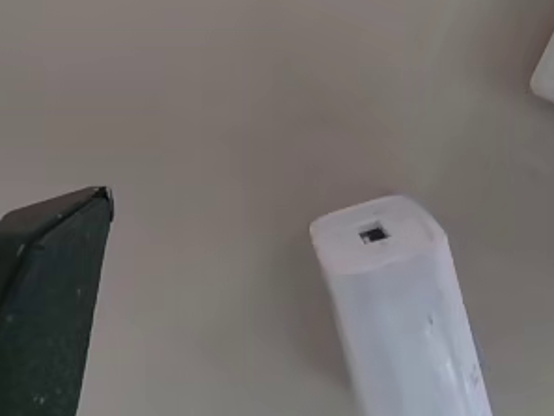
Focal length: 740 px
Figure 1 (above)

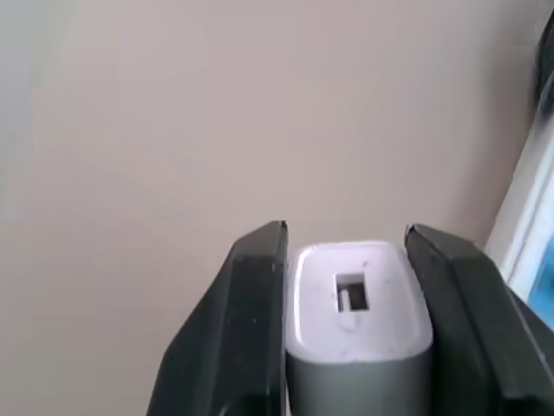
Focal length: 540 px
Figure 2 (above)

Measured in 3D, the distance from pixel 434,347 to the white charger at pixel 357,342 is 1.1 centimetres.
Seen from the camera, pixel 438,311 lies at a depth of 7.6 centimetres.
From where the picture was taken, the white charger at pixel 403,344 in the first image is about 14.4 centimetres away.
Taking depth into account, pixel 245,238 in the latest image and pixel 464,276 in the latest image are 3.5 centimetres apart.
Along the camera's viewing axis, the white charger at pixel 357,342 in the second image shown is 7.4 centimetres out.
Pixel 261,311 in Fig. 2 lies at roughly 7.0 centimetres from the camera.
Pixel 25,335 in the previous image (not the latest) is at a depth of 7.2 centimetres.
